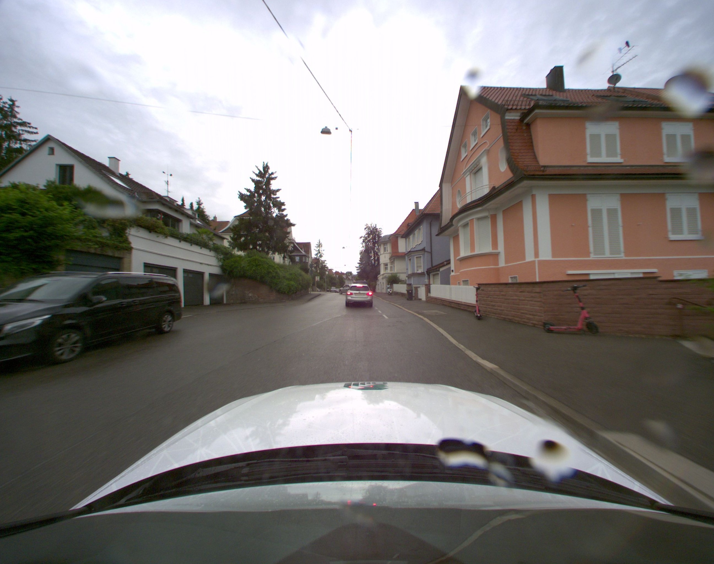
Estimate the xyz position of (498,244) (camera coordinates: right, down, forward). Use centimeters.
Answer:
(693, -178, 1357)

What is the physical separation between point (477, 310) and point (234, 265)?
1852 cm

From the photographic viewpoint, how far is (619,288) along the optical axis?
671 cm

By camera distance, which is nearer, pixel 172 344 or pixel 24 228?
pixel 172 344

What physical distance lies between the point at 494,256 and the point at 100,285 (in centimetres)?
1557

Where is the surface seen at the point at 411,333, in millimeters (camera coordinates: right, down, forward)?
(1473, 1557, 7927)

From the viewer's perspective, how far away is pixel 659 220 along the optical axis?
11.2m

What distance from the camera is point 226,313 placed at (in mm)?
14175

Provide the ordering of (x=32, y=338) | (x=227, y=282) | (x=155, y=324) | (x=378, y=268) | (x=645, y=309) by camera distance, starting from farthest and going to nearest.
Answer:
(x=378, y=268)
(x=227, y=282)
(x=155, y=324)
(x=645, y=309)
(x=32, y=338)

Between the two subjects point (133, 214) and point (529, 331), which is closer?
point (529, 331)

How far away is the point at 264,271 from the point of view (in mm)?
21932

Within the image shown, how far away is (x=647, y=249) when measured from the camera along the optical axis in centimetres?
1108

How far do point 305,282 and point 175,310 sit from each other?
65.9ft

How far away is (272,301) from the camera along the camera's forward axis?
22160 millimetres

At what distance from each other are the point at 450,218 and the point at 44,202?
1749 centimetres

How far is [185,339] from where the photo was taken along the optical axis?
24.8ft

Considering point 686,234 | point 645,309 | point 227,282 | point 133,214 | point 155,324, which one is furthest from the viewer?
point 227,282

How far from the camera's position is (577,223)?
1099 cm

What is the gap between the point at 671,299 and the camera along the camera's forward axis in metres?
6.12

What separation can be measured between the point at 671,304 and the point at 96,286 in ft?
48.6

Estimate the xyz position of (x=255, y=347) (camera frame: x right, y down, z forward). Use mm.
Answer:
(-2538, 1571, 6381)

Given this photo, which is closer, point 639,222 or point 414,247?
point 639,222

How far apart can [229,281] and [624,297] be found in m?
23.8
